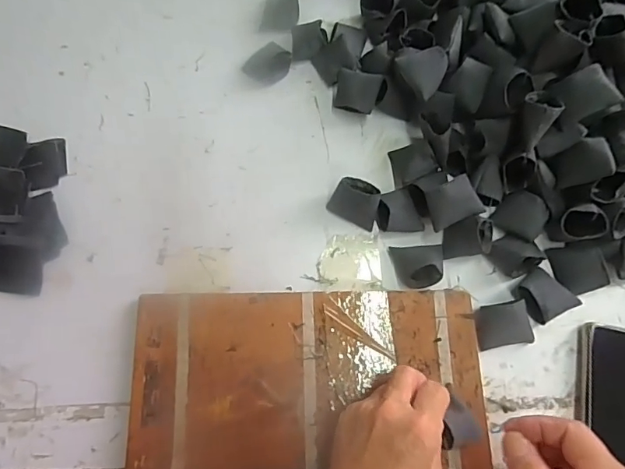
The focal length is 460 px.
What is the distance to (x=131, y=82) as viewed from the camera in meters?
0.461

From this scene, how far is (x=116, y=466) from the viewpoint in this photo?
0.341m

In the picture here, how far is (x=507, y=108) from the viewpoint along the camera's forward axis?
0.387 metres

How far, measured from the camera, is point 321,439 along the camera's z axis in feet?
1.125

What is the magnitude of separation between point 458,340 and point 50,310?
0.341 meters

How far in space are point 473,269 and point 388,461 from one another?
0.643 feet

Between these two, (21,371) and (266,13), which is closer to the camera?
(21,371)

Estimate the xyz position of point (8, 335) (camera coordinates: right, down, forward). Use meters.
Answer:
(-0.253, 0.084, 0.371)

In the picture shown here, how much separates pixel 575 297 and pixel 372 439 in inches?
8.74

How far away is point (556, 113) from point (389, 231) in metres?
0.160

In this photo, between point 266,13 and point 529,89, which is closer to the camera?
point 529,89

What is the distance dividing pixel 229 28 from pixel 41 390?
38.5 cm

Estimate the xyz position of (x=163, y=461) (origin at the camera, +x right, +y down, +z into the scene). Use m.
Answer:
(-0.112, 0.170, 0.335)

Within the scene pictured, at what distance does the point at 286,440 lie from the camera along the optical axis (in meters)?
0.342

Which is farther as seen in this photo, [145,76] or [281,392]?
[145,76]

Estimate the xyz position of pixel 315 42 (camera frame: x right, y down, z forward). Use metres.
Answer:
(0.002, -0.186, 0.458)

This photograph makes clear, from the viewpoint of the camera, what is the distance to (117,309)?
0.385 metres

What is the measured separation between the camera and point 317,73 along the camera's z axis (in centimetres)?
46.6

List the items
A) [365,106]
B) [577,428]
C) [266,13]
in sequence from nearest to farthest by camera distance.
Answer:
[577,428]
[365,106]
[266,13]

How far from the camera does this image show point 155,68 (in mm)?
467

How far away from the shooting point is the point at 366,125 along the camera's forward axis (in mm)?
453

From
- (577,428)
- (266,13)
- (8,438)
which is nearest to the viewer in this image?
(577,428)

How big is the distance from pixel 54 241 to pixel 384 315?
0.955 feet
